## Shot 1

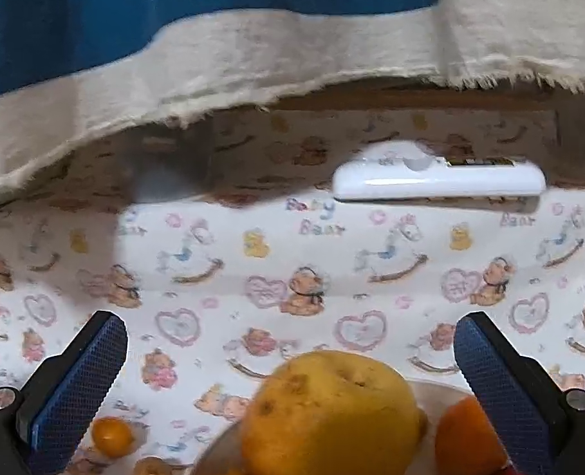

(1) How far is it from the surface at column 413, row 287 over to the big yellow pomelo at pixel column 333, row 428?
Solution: 128 millimeters
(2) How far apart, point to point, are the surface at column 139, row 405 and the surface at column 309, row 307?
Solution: 152 millimeters
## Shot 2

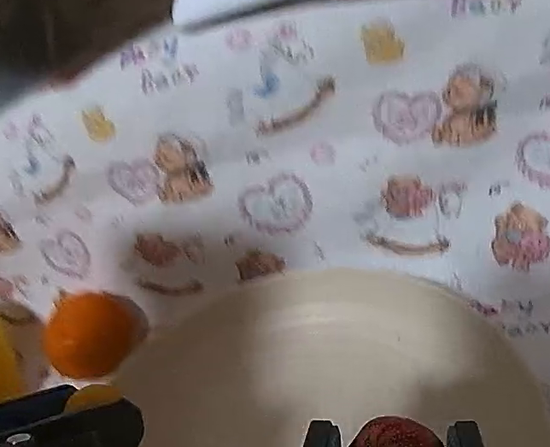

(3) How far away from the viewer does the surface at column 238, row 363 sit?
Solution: 235 millimeters
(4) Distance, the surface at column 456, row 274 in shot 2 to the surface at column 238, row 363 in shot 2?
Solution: 114 millimeters
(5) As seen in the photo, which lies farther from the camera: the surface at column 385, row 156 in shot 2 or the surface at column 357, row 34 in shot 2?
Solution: the surface at column 385, row 156 in shot 2
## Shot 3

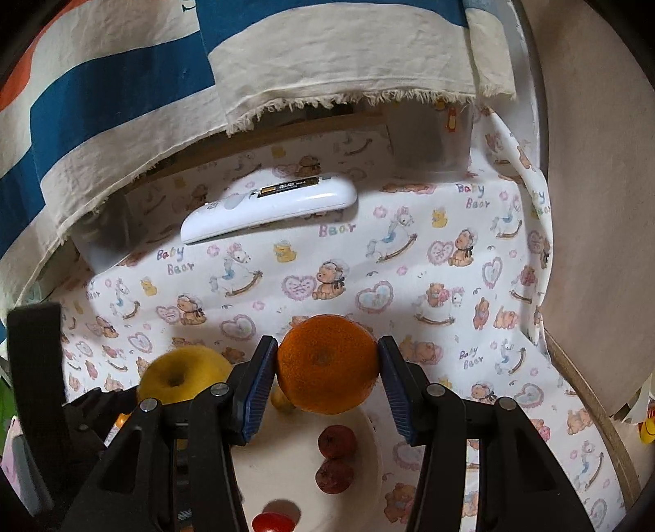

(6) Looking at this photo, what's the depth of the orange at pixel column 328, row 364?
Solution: 100 millimeters
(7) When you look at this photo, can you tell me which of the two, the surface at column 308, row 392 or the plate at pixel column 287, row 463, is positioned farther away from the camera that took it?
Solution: the plate at pixel column 287, row 463
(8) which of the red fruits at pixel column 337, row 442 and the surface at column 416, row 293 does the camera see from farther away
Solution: the surface at column 416, row 293
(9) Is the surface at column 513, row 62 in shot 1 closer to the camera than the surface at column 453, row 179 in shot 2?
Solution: yes
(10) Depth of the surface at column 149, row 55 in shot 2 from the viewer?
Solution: 221 millimeters
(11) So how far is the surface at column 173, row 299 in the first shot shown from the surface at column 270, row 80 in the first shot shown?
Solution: 168 millimeters
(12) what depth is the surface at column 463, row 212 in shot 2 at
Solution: 238 millimeters
